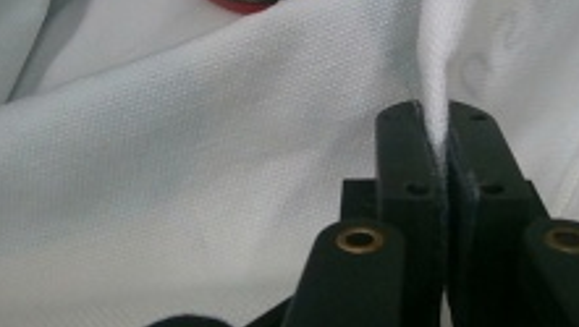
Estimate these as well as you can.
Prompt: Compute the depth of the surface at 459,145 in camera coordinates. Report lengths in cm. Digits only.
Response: 8.4

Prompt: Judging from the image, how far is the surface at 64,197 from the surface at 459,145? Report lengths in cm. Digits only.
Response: 7.0

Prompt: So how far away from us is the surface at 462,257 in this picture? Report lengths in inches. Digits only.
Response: 3.1

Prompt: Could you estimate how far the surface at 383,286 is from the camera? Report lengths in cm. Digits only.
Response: 6.3

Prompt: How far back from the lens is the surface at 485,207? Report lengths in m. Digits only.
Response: 0.072

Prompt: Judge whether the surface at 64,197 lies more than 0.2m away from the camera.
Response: No.

